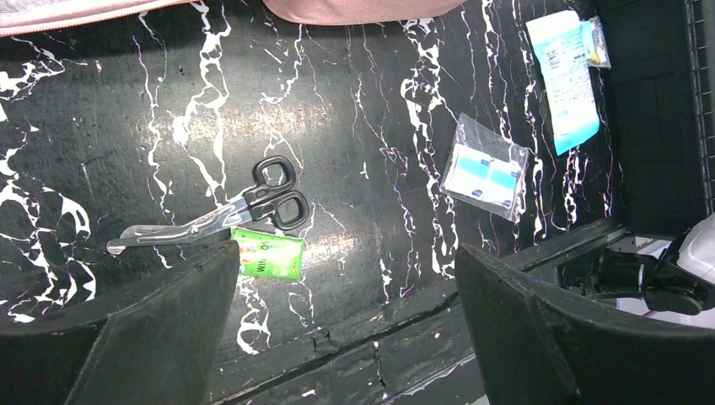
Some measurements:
If the gripper shifted slightly right, as seen from its camera, would its distance to the scissors become smaller or larger? -> larger
Judged from the camera's view, is the sentence 'the scissors is not on the gripper's right' false or true? -> true
